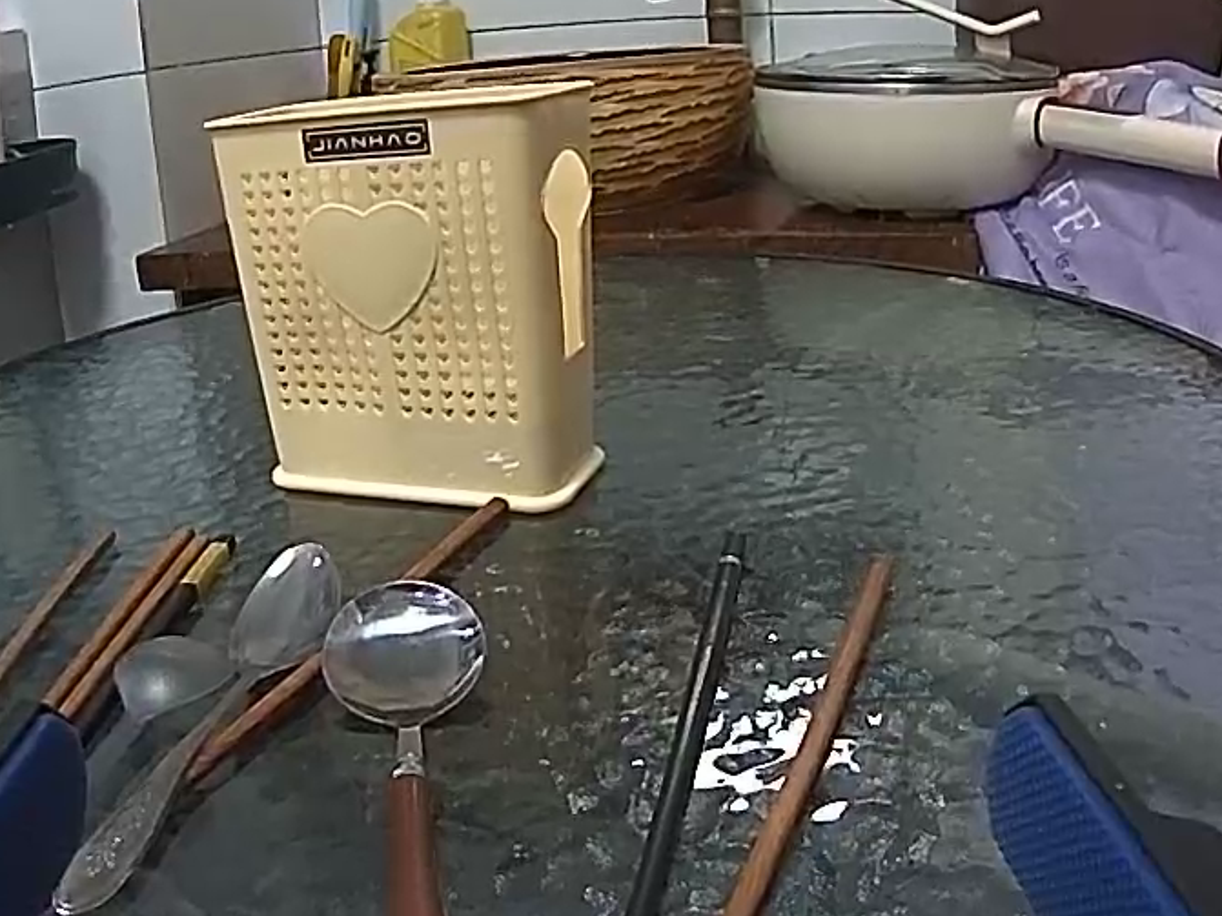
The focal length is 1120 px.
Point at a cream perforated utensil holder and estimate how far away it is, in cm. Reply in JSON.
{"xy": [416, 235], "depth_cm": 40.3}
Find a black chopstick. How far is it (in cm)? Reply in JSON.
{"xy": [729, 565], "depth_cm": 36.3}
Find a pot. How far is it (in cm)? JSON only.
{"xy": [880, 128], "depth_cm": 86.5}
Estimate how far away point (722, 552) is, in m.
0.383
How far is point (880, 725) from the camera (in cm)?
27.6
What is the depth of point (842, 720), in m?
0.281
